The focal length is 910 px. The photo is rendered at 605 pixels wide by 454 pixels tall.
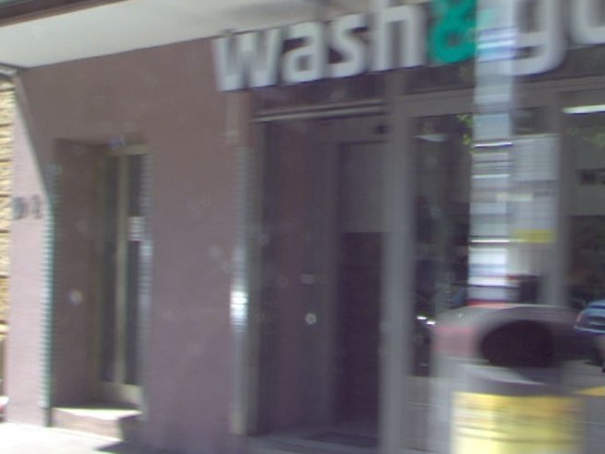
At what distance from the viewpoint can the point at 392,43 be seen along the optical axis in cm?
523

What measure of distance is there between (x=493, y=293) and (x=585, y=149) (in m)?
5.18

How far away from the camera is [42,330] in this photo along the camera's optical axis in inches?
321

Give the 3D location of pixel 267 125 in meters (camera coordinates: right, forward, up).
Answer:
(-0.27, 7.17, 0.76)

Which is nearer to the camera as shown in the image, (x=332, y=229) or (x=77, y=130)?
(x=77, y=130)

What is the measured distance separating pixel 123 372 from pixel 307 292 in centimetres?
156

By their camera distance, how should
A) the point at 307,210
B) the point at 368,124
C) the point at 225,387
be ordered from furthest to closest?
1. the point at 307,210
2. the point at 225,387
3. the point at 368,124

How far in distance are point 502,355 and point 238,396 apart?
227cm

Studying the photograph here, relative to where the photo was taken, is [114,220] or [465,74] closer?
[465,74]

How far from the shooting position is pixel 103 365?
8107 mm

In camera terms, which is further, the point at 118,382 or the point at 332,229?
the point at 332,229

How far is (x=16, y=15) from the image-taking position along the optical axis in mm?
6517

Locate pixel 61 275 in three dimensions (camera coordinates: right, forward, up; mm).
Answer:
(-2152, 8327, -423)

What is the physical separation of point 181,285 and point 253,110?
138 centimetres

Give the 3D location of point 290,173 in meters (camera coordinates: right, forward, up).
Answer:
(-0.09, 7.30, 0.41)

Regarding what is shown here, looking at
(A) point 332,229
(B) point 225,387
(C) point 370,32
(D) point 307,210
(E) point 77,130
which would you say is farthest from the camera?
(A) point 332,229

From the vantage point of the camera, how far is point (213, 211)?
263 inches

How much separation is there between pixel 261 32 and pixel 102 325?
10.9 feet

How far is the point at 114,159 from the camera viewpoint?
26.5 ft

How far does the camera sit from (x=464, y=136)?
5857 millimetres

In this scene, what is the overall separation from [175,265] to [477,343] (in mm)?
2401

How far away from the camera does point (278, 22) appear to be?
20.1ft

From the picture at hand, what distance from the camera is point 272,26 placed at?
19.0 ft
